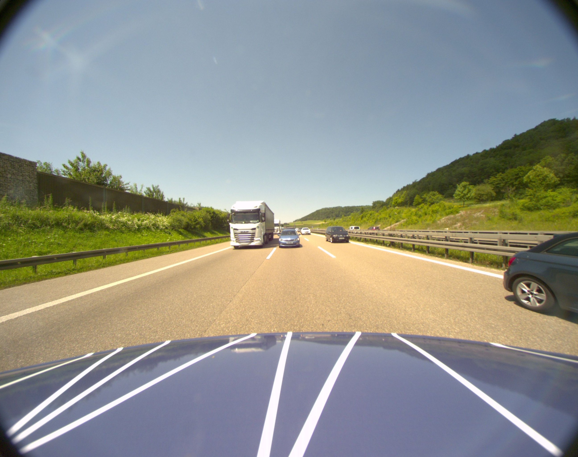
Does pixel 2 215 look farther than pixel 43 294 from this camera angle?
Yes

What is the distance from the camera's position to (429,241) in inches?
434

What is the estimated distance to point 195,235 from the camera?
26141mm

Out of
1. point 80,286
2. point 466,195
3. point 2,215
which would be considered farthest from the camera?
point 466,195

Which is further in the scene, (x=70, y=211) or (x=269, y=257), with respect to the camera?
(x=70, y=211)

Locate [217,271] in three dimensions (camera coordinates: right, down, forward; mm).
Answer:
(-2920, 1647, 8202)

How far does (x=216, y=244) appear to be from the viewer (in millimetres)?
22856

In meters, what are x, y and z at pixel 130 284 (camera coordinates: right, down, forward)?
(-5.11, 1.72, 6.49)

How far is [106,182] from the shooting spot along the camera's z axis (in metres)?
20.3

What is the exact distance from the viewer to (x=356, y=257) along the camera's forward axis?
10730 millimetres

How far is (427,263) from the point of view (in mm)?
8663

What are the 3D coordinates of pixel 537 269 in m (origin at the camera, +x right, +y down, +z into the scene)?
(4.03, 0.63, 3.31)

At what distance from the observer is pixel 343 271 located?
763 centimetres

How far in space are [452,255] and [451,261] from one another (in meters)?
0.40

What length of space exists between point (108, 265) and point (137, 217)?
1104 centimetres

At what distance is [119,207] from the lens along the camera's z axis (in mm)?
19561

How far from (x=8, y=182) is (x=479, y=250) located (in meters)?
23.5

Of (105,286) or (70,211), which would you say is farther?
(70,211)

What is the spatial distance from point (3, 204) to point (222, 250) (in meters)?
11.3

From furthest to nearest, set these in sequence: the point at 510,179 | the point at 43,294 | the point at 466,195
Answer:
1. the point at 510,179
2. the point at 466,195
3. the point at 43,294

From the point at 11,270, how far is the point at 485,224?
4714cm

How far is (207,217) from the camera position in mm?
32172

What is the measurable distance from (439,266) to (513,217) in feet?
110
